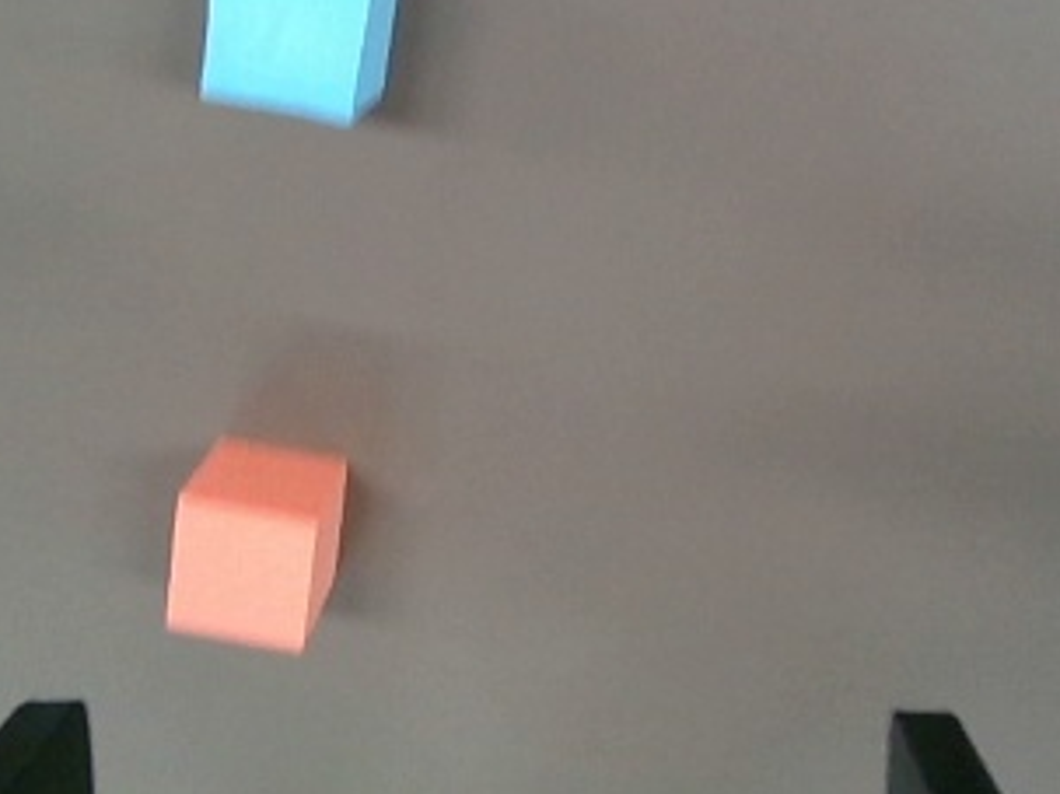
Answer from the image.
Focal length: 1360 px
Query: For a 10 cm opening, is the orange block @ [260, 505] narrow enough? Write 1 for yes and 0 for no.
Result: 1
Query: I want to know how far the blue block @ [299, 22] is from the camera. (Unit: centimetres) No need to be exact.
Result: ~50 cm
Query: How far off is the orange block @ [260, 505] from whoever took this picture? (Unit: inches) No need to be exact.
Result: ~23 in
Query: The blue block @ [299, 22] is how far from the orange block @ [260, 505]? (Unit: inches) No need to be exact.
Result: ~8 in
